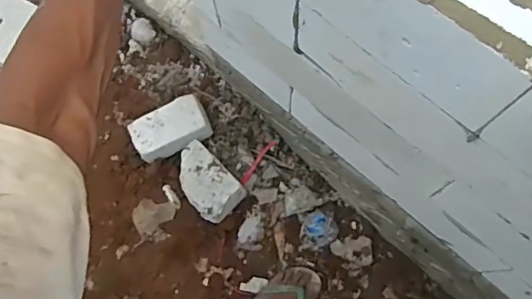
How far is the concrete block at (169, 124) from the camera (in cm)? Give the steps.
Edge pixels: (134, 147), (204, 111)
Physical size: about 22.3 cm
Size in the image = sqrt((204 - 134)^2 + (147 - 111)^2) = 79 px
Focal length: about 510 px
Depth = focal length * physical size / size in the image = 510 * 22.3 / 79 = 144.0 cm
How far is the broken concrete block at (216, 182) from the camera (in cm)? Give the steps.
Edge pixels: (181, 150), (236, 206)
Physical size: about 21.8 cm
Size in the image = sqrt((236 - 181)^2 + (206 - 150)^2) = 78 px
Depth = focal length * physical size / size in the image = 510 * 21.8 / 78 = 142.5 cm
